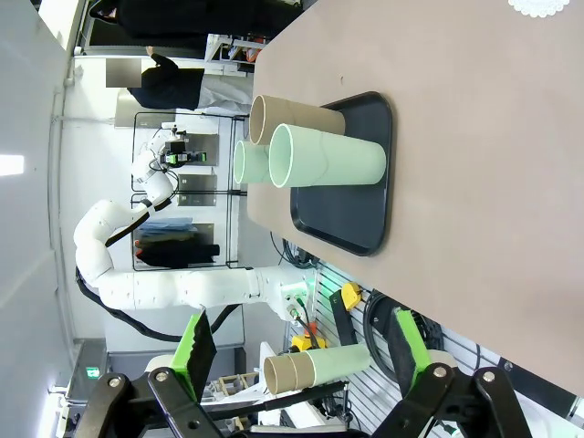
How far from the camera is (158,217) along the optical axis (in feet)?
12.586

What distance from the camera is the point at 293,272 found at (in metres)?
1.020

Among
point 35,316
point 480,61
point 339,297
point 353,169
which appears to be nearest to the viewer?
point 480,61

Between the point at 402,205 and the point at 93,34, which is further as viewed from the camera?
the point at 93,34

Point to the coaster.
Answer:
(545,6)

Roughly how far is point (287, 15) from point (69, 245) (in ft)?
11.781

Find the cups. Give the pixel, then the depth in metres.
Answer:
(328, 160), 0.427 metres

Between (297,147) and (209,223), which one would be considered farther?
(209,223)

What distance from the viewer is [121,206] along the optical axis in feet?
3.145

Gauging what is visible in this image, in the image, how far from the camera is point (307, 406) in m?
0.919

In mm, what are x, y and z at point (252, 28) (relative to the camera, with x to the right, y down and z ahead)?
(-327, -1468, 2123)

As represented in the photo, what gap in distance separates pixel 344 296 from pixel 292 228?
217mm

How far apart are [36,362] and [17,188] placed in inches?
64.56

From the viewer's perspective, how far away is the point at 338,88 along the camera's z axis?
0.593 m

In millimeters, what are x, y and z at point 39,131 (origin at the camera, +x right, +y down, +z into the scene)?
(-2693, -1008, 2619)

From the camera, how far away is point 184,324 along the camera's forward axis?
4.189 m

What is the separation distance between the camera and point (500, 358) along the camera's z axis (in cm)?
41.3

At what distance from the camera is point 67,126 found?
3292mm

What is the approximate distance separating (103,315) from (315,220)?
4.168m
